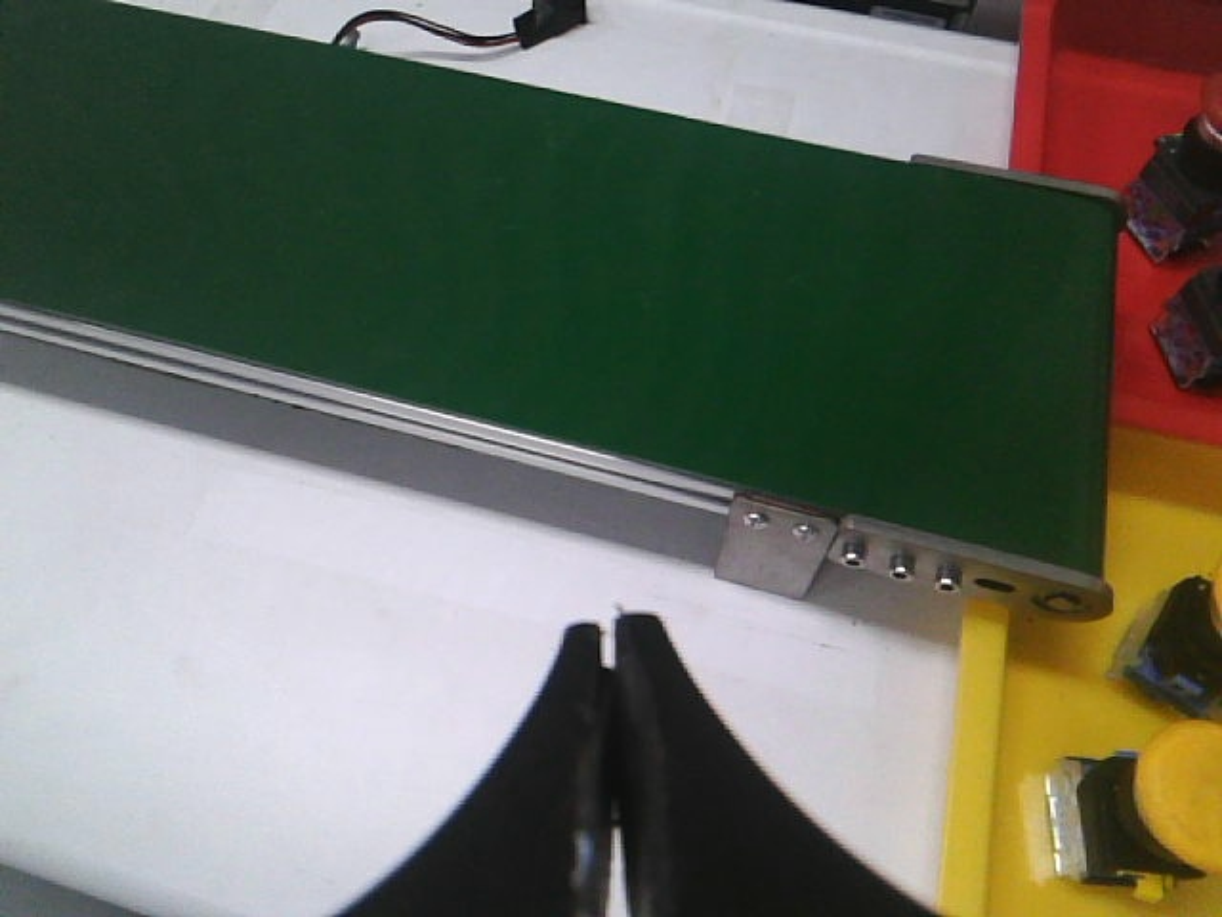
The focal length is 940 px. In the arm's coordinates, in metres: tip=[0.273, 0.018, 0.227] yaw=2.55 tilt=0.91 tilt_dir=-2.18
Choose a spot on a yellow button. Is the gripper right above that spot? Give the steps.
Yellow button: at (1177, 782)
Going straight down, the gripper lands at: (621, 861)
Offset right in the picture ≈ 0.141 m
Offset up in the picture ≈ 0.015 m
Picture right, in the arm's axes = (cos(yaw), sin(yaw)) = (cos(2.55), sin(2.55)) = (-0.830, 0.558)
Picture up, in the arm's axes = (-sin(yaw), cos(yaw)) = (-0.558, -0.830)
Move = offset right · picture right + offset up · picture up = 0.141 · (-0.830, 0.558) + 0.015 · (-0.558, -0.830) = (-0.125, 0.066) m
New position = tip + move = (0.273, 0.018) + (-0.125, 0.066) = (0.148, 0.084) m
Distance to move = √((-0.125)² + 0.066²) = 0.141 m
Lined up (within 0.02 m)? 0.141 ≥ 0.02, so no
